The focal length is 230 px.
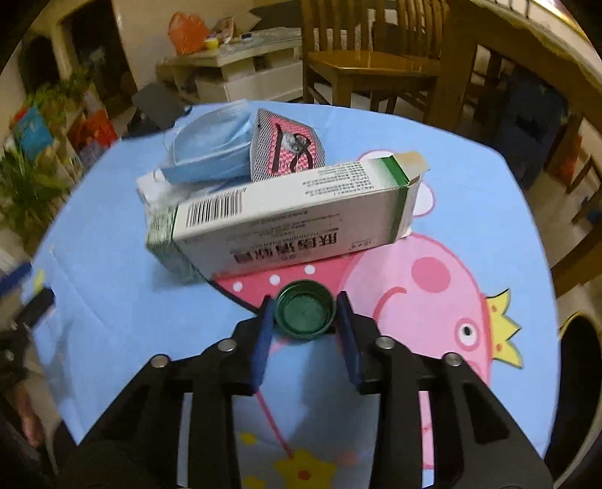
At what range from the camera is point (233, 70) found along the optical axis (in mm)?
931

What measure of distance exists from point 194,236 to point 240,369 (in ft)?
0.22

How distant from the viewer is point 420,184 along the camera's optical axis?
173mm

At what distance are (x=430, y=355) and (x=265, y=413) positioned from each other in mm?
95

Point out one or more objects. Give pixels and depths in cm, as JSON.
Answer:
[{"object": "green cap", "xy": [305, 314], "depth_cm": 12.0}]

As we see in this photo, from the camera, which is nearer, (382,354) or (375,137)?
(382,354)

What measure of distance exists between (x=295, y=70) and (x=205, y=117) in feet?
4.47

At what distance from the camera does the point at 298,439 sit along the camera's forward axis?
0.09 m

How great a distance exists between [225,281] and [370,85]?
2.146ft

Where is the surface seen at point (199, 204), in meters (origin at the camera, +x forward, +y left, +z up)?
(0.112, 0.055, 0.020)

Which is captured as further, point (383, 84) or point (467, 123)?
point (467, 123)

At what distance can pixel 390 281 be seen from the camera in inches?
5.17

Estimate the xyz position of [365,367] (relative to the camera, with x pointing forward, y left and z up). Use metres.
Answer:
(0.069, -0.021, -0.043)

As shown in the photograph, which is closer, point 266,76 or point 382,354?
point 382,354

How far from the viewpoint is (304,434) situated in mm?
87

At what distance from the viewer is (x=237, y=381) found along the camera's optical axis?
0.204 ft

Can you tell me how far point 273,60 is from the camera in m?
1.02

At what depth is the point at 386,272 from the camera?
0.13 metres
